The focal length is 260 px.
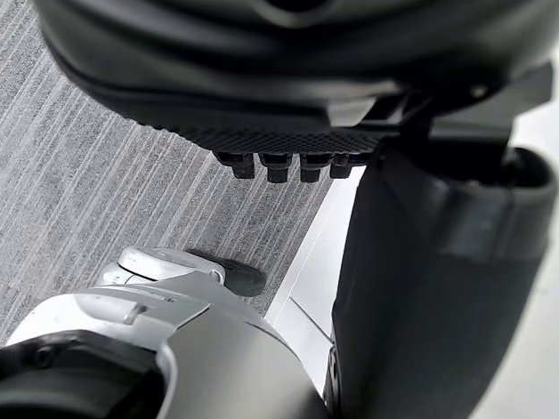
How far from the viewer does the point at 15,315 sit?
1.674ft

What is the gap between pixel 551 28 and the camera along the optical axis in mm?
40

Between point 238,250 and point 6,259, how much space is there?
436 millimetres

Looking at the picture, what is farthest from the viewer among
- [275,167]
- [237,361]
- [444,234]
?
[275,167]

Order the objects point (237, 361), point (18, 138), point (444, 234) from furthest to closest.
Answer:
point (18, 138)
point (237, 361)
point (444, 234)

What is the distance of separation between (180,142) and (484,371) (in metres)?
0.616

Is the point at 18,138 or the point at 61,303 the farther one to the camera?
the point at 18,138

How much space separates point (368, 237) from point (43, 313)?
0.263ft

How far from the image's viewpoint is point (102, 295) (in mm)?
74

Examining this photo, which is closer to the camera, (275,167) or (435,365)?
(435,365)

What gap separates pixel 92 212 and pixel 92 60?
60.6 cm

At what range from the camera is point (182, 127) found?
0.067 m

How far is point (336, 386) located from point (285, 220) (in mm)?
553

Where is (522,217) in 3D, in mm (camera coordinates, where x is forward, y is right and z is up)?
(36, 35, -1)

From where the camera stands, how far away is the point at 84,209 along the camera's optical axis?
54.7 cm

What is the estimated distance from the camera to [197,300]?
0.083m

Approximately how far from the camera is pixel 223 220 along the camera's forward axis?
59.5 centimetres

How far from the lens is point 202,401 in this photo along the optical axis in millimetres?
51

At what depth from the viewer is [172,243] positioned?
0.575 m

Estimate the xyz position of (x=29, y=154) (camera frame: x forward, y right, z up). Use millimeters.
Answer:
(533, -479, 106)

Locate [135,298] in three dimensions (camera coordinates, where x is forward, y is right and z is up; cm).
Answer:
(7.4, -4.0, -2.5)

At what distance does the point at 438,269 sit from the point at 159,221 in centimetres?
59.9

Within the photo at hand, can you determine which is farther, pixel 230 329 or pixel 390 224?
pixel 230 329
